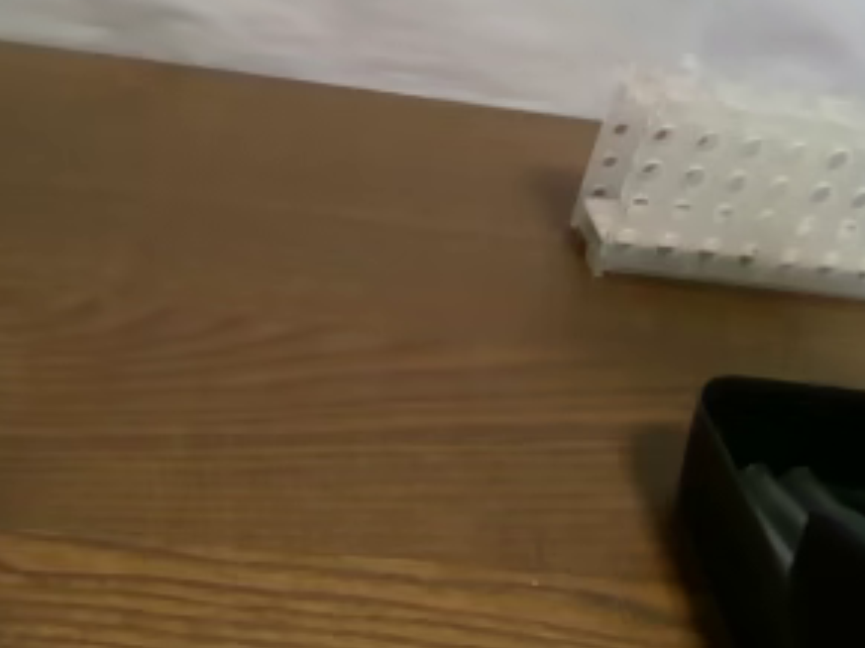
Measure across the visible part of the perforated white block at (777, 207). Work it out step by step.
Physical size ≈ 9.7 cm
Opposite edges: (768, 286), (790, 97)
Apparent size = √((790 − 768)² + (286 − 97)²) = 190 px
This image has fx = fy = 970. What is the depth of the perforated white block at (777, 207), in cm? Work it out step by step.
Distance = focal length × physical size ÷ apparent size = 970 × 9.7 ÷ 190 = 49.5 cm
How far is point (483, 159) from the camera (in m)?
0.575
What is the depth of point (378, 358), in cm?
40.0
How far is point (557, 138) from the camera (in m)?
0.617
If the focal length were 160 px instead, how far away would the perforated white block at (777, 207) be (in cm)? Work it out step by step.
Distance = focal length × physical size ÷ apparent size = 160 × 9.7 ÷ 190 = 8.2 cm
